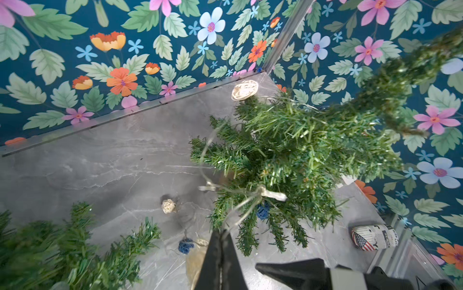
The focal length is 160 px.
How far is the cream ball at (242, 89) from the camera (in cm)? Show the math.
Physical size ~ 3.9 cm
Opposite edges: (231, 96), (258, 82)
Size in pixels = sqrt((258 - 231)**2 + (96 - 82)**2) = 30 px
Depth = focal length * physical size / size in pixels = 160 * 3.9 / 30 = 20.8 cm
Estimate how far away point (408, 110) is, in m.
0.47
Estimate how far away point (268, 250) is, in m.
0.42
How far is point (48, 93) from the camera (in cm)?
34.3
